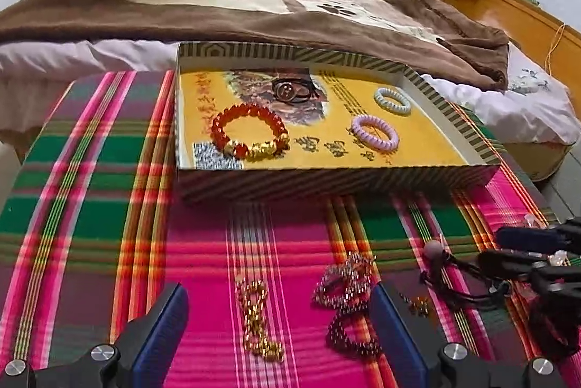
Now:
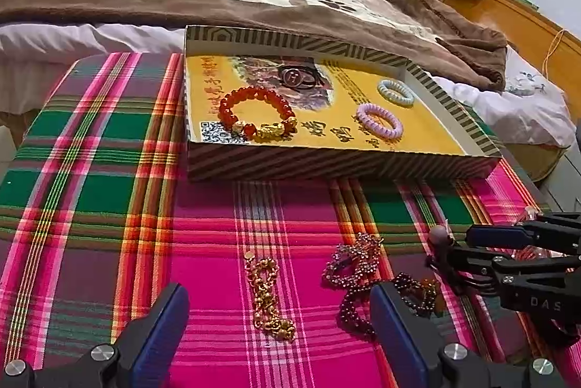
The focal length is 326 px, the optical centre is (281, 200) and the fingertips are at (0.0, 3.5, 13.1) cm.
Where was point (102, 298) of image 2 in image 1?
[100, 322]
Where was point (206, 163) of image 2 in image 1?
[199, 186]
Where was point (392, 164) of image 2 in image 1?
[387, 178]
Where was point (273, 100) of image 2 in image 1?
[266, 116]
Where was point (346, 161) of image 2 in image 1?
[338, 178]
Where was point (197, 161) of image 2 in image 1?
[190, 184]
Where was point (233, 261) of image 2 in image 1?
[225, 284]
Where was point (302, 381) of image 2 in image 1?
out of view
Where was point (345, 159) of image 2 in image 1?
[338, 176]
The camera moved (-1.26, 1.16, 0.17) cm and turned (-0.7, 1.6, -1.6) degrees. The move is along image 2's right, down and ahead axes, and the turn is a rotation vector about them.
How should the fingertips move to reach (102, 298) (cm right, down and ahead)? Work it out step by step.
Match in image 1: (100, 322)
Lens distortion: too large to triangulate
Estimated depth ≈ 14.8 cm
Right of the camera ≈ -9.4 cm
Down from the camera ≈ 5.2 cm
Offset = (right, down, depth) − fingertips = (-9.4, 5.2, 14.8) − (0.0, 3.5, 13.1) = (-9.4, 1.7, 1.7) cm
If I closed now, would that point be between the fingertips? no
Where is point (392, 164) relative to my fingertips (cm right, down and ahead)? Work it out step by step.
Match in image 1: (387, 178)
Lens distortion: too large to triangulate
Estimated depth ≈ 25.3 cm
Right of the camera ≈ 9.0 cm
Down from the camera ≈ -3.0 cm
Offset = (right, down, depth) − fingertips = (9.0, -3.0, 25.3) − (0.0, 3.5, 13.1) = (9.0, -6.5, 12.2) cm
If I closed now, would that point be between the fingertips? no
